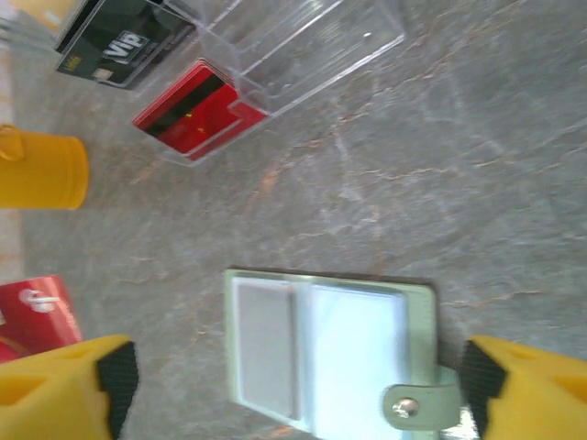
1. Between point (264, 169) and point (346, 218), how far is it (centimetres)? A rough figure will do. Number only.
7
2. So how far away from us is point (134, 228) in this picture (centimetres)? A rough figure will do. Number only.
37
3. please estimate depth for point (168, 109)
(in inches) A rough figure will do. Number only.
10
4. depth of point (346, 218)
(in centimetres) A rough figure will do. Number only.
22
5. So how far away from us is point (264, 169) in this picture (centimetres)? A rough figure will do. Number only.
26
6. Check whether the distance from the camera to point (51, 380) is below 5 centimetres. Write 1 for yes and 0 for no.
0
